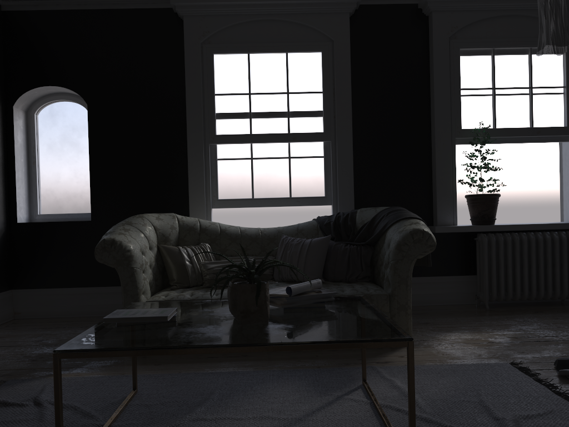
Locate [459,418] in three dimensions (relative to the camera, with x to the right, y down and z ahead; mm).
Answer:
(899, 1006, 2534)

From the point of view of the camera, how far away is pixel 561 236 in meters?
5.38

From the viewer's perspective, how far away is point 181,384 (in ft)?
10.4

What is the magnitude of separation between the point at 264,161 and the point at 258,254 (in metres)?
1.22

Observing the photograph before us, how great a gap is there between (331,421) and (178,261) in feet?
7.84

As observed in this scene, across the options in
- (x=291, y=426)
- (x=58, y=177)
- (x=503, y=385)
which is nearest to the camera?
(x=291, y=426)

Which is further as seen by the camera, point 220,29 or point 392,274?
point 220,29

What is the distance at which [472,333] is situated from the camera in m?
4.33

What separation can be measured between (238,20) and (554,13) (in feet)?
12.3

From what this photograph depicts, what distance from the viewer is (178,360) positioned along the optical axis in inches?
147

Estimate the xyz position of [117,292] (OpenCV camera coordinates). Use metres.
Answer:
(-1.89, 0.78, 5.58)

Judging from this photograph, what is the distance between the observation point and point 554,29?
2.40 metres

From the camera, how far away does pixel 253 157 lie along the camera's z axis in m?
5.59

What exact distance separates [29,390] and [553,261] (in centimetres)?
516

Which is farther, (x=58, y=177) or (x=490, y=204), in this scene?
(x=58, y=177)

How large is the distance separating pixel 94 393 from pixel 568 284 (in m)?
4.95

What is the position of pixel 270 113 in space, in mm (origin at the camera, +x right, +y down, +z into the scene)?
(-153, -1231, 5535)

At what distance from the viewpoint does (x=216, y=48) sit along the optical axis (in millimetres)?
5484

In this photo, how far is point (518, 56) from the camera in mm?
5596

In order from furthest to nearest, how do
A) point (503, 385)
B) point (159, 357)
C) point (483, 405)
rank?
point (159, 357) > point (503, 385) > point (483, 405)

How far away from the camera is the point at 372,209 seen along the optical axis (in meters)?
4.84

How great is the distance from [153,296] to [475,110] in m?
4.04
